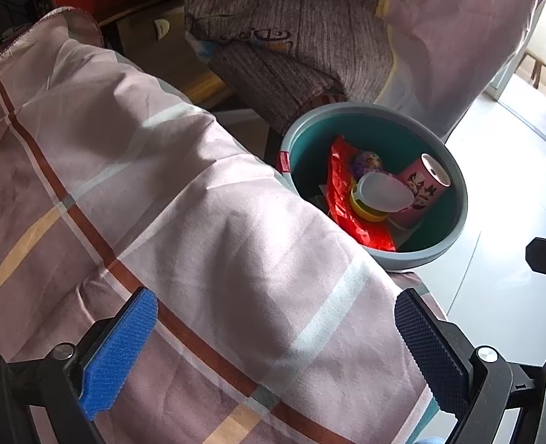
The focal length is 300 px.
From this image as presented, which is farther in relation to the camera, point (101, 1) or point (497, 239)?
point (497, 239)

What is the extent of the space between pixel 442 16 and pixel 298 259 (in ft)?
1.896

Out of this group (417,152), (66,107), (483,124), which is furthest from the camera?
(483,124)

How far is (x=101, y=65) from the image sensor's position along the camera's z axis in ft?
0.803

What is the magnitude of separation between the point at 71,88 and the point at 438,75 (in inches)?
24.97

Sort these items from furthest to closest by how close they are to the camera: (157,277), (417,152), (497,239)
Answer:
(497,239), (417,152), (157,277)

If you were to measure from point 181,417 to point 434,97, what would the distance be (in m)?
0.654

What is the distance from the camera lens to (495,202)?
850mm

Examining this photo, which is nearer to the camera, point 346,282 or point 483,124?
point 346,282

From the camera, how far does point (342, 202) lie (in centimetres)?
33.9

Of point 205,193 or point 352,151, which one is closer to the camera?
point 205,193

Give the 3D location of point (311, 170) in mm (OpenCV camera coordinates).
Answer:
(56, -74, 421)

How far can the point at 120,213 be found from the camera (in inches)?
7.65

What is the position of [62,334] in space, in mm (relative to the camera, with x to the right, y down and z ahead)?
(-136, 74, 146)

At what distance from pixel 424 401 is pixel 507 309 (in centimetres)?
81.5

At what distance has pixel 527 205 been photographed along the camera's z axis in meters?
0.853

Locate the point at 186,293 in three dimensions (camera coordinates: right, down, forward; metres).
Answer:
(-0.051, 0.043, 0.168)

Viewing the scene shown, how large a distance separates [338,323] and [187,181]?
132 mm

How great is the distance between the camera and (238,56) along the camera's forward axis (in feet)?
1.337

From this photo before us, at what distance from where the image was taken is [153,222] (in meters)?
0.177

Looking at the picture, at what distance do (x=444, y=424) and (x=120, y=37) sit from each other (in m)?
1.112

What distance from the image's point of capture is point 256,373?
149 millimetres

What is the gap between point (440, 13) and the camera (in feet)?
1.326
